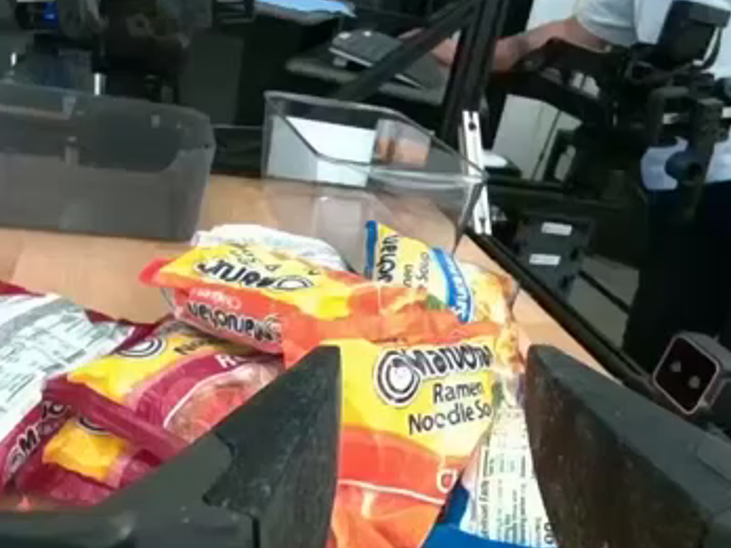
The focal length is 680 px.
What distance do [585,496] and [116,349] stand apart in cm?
29.9

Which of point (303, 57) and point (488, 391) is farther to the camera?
point (303, 57)

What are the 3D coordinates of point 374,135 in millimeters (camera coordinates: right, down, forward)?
(11, -156, 761)

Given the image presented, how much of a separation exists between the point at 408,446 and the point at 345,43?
1085 mm

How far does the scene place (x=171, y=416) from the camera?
285 millimetres

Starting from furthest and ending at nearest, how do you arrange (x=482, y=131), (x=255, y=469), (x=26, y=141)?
1. (x=482, y=131)
2. (x=26, y=141)
3. (x=255, y=469)

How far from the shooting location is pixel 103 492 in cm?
28.3

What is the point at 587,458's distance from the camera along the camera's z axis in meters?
0.08

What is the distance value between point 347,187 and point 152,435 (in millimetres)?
371

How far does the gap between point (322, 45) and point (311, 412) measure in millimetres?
1245

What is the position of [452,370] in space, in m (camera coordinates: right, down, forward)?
(0.038, 0.042, 0.299)

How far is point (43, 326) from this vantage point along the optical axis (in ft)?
1.12

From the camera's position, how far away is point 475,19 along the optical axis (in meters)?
0.76

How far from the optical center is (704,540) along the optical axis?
0.193 feet

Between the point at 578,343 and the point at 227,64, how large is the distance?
2.679ft

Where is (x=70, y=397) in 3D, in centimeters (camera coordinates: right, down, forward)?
(-12.7, 5.3, 29.3)

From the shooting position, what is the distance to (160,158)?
0.56 m

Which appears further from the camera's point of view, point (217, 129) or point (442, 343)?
point (217, 129)

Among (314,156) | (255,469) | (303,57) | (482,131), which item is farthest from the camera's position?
(303,57)

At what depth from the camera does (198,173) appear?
1.790ft

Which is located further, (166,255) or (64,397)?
(166,255)

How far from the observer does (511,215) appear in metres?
0.88

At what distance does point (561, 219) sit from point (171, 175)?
21.69 inches
